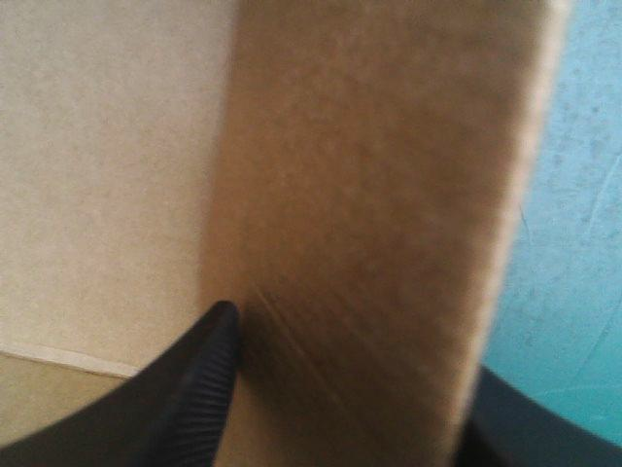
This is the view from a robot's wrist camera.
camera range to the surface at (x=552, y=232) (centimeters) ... 17.5
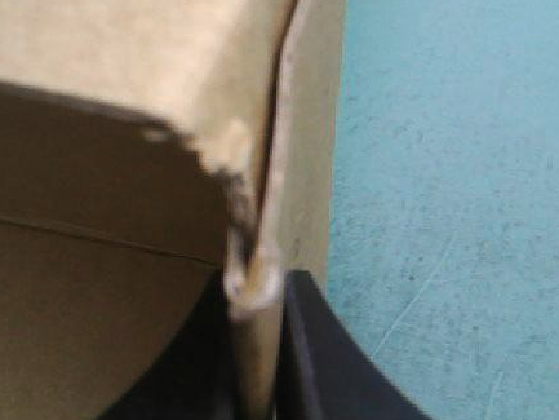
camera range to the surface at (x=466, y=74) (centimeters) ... 32.3
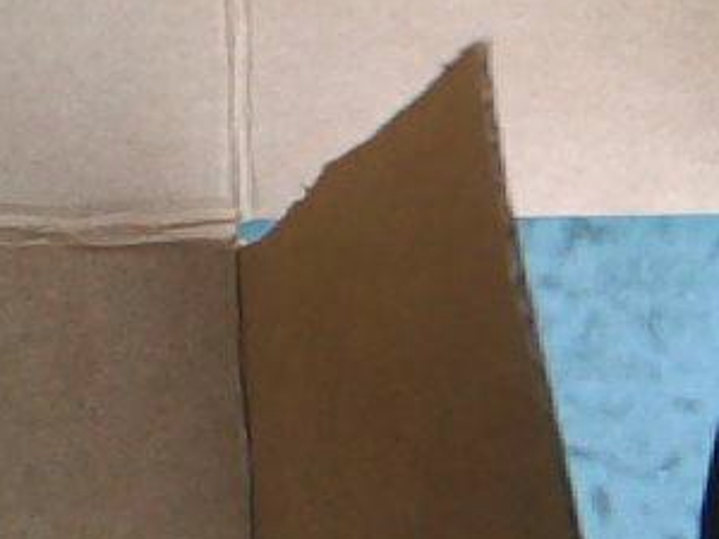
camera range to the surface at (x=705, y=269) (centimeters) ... 22.1
